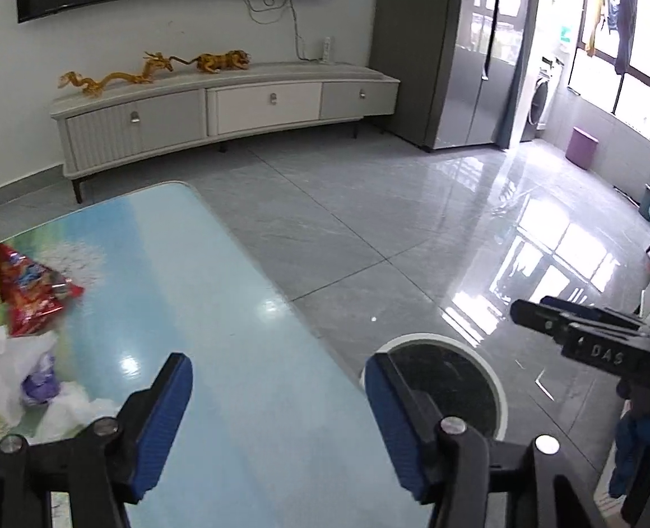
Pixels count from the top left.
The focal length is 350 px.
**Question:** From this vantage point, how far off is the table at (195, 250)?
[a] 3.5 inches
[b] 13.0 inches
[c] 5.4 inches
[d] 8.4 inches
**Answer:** b

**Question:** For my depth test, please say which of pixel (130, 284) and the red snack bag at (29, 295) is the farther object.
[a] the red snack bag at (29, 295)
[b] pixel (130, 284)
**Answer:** b

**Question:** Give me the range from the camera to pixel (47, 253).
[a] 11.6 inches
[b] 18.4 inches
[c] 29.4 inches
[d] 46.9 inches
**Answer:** a

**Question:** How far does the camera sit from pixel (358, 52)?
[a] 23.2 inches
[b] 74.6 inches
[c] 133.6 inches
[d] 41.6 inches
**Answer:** b

